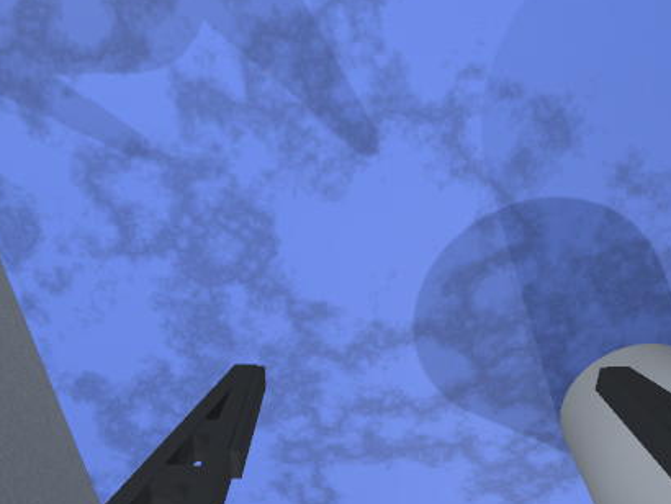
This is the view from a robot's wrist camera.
Question: Could you estimate how far the cup at column 634, row 480 is from the camera?
Answer: 13.3 cm.

Question: distance camera the spot at pixel column 625, row 20
Answer: 13.9 cm.

Question: How far back from the lens is the spot at pixel column 135, row 113?
Answer: 14.8 cm.

Question: Which sits closer to the camera, the spot at pixel column 290, row 473 or the spot at pixel column 161, row 218, in this frame?
Answer: The spot at pixel column 161, row 218.

Question: Is it the spot at pixel column 121, row 238 or the spot at pixel column 591, row 22 that's farther from the camera?
Answer: The spot at pixel column 121, row 238.

Question: What's the distance to the spot at pixel column 141, row 94 from the camera position?
Answer: 14.6 cm.

Question: How far is the cup at column 634, row 480 located from the spot at pixel column 161, row 218?
Answer: 17.8 cm.

Question: Please estimate how far the spot at pixel column 290, row 473 lies from the spot at pixel column 121, row 238.
Answer: 12.5 cm.

